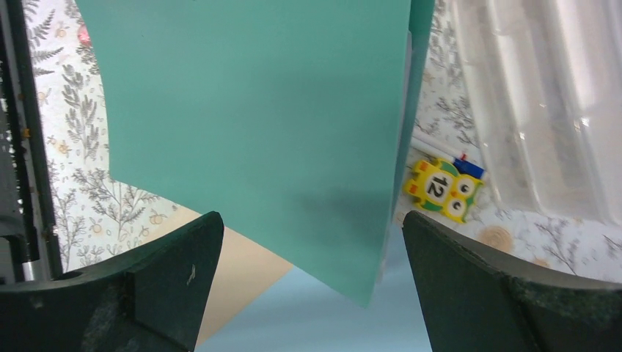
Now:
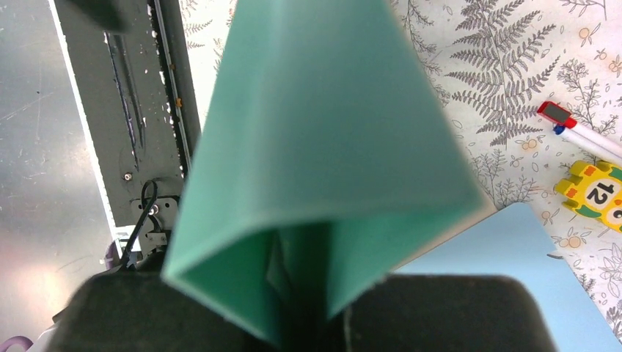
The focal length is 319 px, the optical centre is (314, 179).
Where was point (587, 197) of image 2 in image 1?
[427, 192]
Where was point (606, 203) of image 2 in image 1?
[444, 196]
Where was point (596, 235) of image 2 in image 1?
hidden
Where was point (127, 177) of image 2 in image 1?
out of view
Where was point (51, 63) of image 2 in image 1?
out of view
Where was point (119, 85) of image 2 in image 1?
out of view
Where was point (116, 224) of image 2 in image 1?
out of view
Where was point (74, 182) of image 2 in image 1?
out of view
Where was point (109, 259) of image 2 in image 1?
out of view
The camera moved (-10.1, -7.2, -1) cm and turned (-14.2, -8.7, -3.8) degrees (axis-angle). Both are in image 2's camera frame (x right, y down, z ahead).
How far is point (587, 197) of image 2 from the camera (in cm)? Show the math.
In image 1: (427, 192)
Lens distortion: small
Without the rotation = (427, 192) rotated by (14.2, 8.7, 3.8) degrees = (490, 120)
Disparity in x = 490 - 587 = -97 px
Pixels from centre = 490 - 314 = 176 px
Depth = (focal length · move right - pixels from centre · move ahead) / disparity = (319 · (-10.1) - 176 · (-1)) / (-97) = (-3221.9 - (-176)) / (-97) = -3045.9 / (-97) = 31.4 cm
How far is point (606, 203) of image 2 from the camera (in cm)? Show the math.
In image 1: (444, 196)
Lens distortion: small
Without the rotation = (444, 196) rotated by (14.2, 8.7, 3.8) degrees = (509, 125)
Disparity in x = 509 - 606 = -97 px
Pixels from centre = 509 - 314 = 195 px
Depth = (focal length · move right - pixels from centre · move ahead) / disparity = (319 · (-10.1) - 195 · (-1)) / (-97) = (-3221.9 - (-195)) / (-97) = -3026.9 / (-97) = 31.2 cm
